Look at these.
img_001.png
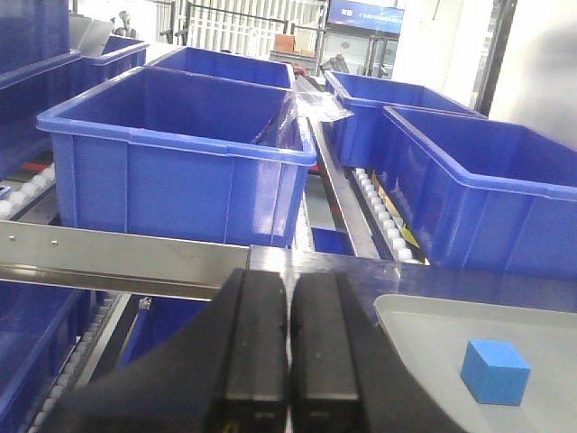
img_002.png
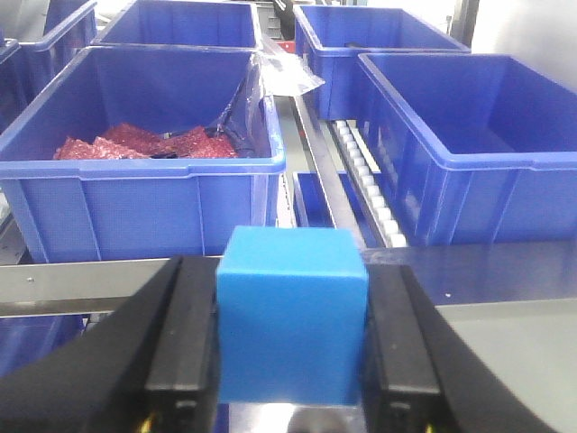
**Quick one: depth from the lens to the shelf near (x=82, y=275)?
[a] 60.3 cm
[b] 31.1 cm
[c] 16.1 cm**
[a]

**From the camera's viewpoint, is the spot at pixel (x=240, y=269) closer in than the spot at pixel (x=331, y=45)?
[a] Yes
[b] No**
[a]

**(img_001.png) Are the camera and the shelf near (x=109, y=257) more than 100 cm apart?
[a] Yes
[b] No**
[b]

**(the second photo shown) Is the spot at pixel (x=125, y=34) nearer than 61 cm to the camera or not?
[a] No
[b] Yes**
[a]

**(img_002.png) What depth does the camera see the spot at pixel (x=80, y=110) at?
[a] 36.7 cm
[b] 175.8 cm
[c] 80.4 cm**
[c]

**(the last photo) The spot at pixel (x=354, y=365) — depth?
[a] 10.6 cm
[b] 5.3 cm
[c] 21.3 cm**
[a]

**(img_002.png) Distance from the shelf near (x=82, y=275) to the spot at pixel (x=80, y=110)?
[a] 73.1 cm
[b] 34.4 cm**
[b]

